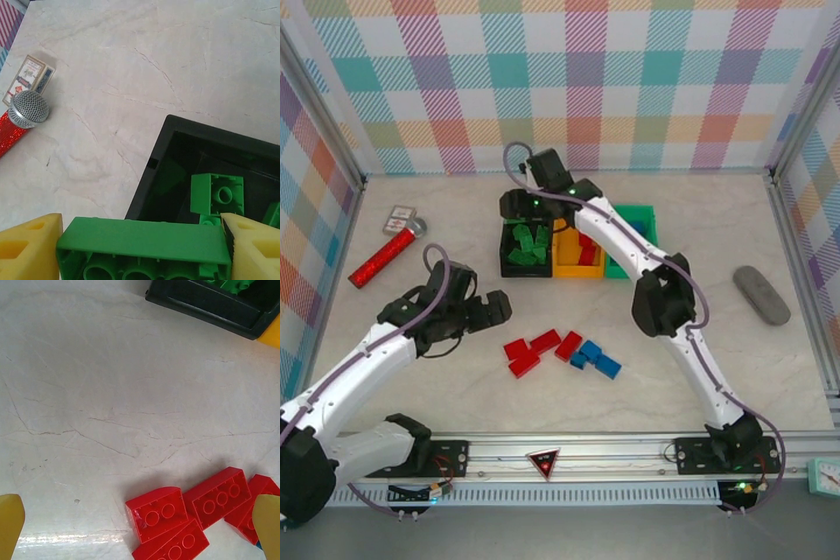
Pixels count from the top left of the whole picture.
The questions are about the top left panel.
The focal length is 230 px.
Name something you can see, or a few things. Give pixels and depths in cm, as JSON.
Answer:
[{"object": "small card", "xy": [31, 74], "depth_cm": 35.0}, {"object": "black bin", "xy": [153, 169], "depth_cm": 15.0}, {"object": "long green brick", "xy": [142, 242], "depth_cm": 8.0}]

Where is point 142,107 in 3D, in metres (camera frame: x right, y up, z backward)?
(0.003, 0.037, -0.261)

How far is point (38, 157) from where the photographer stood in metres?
0.325

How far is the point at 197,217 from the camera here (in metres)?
0.204

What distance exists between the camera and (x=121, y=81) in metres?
0.285

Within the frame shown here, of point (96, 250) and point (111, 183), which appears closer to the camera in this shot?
point (96, 250)

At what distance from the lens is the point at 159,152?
0.496 ft

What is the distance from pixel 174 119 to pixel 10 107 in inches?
9.60

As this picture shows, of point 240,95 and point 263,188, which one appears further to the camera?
point 240,95

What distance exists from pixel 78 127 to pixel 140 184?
0.577 feet

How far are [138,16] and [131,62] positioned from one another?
0.067 meters

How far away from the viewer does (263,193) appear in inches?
7.24

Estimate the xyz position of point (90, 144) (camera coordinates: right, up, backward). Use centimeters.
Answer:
(-6.1, -0.6, -28.4)

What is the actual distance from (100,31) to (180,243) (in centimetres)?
31.9

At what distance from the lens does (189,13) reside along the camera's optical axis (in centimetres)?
26.1

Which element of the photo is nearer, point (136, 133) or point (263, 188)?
point (263, 188)

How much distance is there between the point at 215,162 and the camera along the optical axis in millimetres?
207

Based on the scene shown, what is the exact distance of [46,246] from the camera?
0.246 ft
